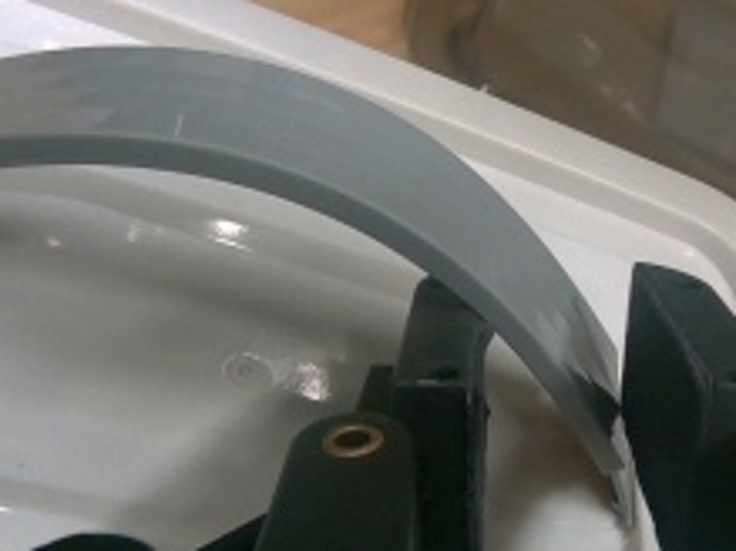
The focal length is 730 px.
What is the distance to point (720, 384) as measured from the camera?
6.9cm

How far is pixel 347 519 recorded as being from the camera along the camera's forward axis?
0.061 meters

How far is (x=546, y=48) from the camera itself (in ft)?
0.733

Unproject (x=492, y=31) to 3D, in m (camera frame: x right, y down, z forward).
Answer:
(0.039, -0.074, 0.221)

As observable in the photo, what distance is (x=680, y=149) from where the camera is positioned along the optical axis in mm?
215

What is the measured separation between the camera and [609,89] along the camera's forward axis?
22.1cm

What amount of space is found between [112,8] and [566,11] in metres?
0.140

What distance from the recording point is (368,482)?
0.213 feet

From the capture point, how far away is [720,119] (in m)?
0.226

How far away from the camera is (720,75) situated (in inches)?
9.34

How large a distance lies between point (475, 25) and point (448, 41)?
0.044ft

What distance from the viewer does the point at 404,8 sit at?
217 mm

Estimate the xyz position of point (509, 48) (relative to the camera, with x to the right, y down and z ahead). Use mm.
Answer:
(43, -69, 219)

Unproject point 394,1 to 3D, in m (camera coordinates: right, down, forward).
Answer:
(0.009, -0.080, 0.217)

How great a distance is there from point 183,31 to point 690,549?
0.141 meters
